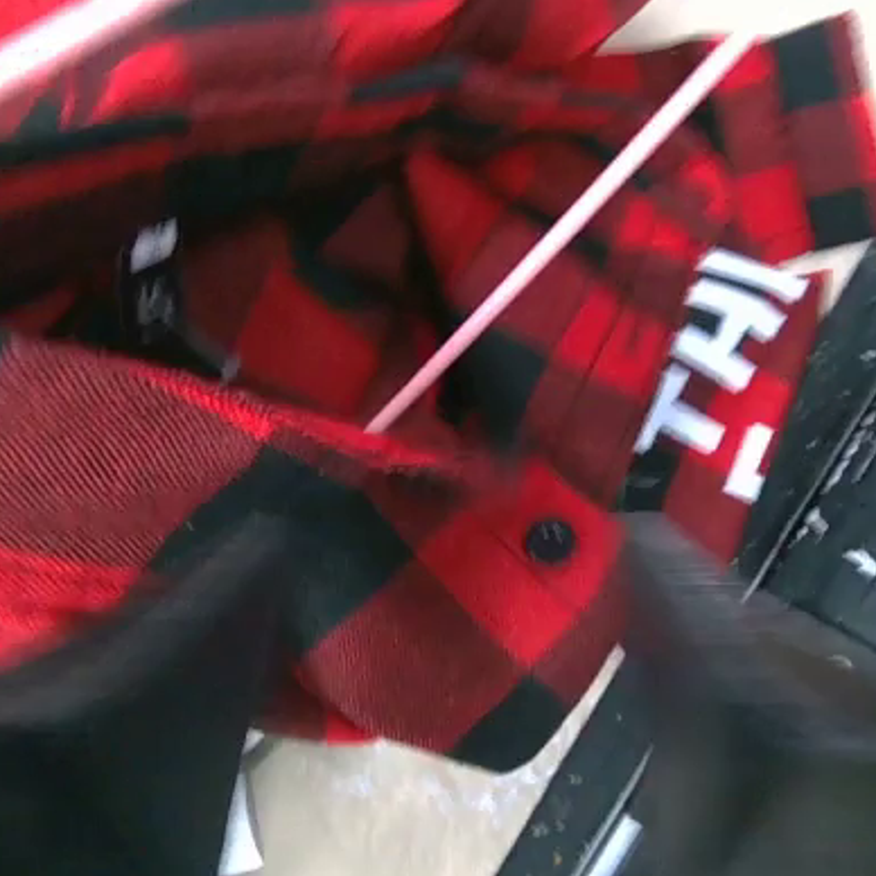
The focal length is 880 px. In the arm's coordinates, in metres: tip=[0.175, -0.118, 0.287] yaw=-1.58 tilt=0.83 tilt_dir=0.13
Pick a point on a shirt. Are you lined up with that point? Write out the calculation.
Shirt: at (287, 333)
Going straight down, the gripper lands at: (563, 429)
Gap right in the image ≈ -0.061 m
Gap up in the image ≈ 0.037 m
Image right, in the arm's axes = (cos(yaw), sin(yaw)) = (cos(-1.58), sin(-1.58)) = (-0.009, -1.000)
Image up, in the arm's axes = (-sin(yaw), cos(yaw)) = (1.000, -0.009)
Move = gap right · image right + gap up · image up = -0.061 · (-0.009, -1.000) + 0.037 · (1.000, -0.009) = (0.038, 0.061) m
Goal = tip + move = (0.175, -0.118) + (0.038, 0.061) = (0.213, -0.057) m
Length of the move = √(0.038² + 0.061²) = 0.072 m
Lined up (within 0.02 m)? 0.072 ≥ 0.02, so no
